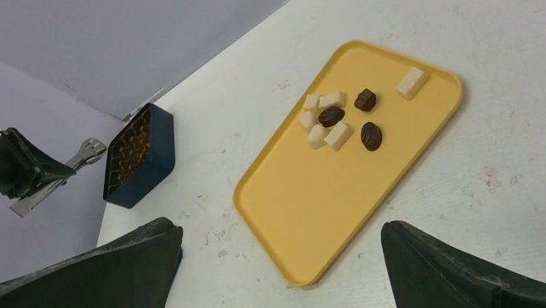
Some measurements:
Hooking the dark blue box located at x=141, y=158 and towing it rightward across the picture would take it which way, away from the centre or toward the centre?
(a) away from the centre
(b) toward the centre
(b) toward the centre
Which way, left or right, should the dark blue box located at x=141, y=158 be pushed, as seen from the camera, to bring it to the middle of the picture?
(a) right
(b) left
(a) right
